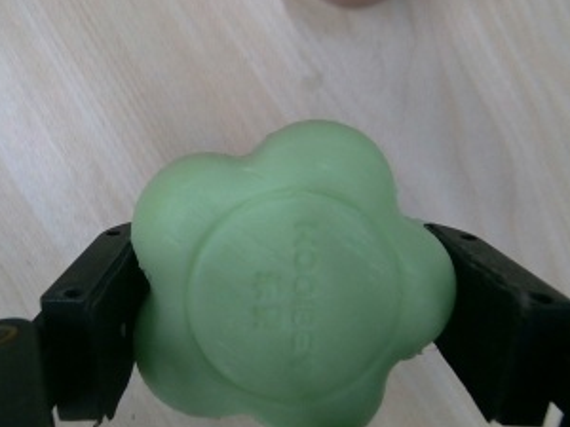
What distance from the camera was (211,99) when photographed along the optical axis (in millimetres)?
143

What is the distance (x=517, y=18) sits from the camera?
15.8 cm

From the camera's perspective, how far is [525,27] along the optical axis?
15.8 cm

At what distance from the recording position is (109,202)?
0.14m

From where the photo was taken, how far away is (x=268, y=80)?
0.15m

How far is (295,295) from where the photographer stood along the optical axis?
2.67 inches

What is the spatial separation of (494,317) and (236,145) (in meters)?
0.10

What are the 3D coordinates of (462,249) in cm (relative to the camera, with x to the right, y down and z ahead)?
(3.5, 0.7, 8.6)

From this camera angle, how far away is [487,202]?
0.524 ft

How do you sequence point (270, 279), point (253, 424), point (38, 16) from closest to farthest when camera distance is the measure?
point (270, 279) → point (38, 16) → point (253, 424)

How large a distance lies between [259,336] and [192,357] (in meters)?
0.01

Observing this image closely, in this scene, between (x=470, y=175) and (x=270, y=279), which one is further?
(x=470, y=175)

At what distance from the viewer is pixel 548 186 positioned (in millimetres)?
163

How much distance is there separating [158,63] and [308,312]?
0.11 metres

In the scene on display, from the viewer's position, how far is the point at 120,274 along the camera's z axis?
0.234 feet

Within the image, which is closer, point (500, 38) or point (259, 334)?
point (259, 334)

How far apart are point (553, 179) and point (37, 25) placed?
19.3 centimetres

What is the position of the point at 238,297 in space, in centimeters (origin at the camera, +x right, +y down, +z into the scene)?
(-0.8, 1.4, 6.8)

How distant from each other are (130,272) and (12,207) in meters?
0.09

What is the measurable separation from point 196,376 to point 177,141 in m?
0.09

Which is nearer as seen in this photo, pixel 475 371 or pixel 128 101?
pixel 475 371

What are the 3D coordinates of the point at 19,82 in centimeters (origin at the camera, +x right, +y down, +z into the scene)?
(-9.2, -4.5, 13.4)

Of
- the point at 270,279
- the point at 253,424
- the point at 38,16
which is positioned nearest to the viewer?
the point at 270,279
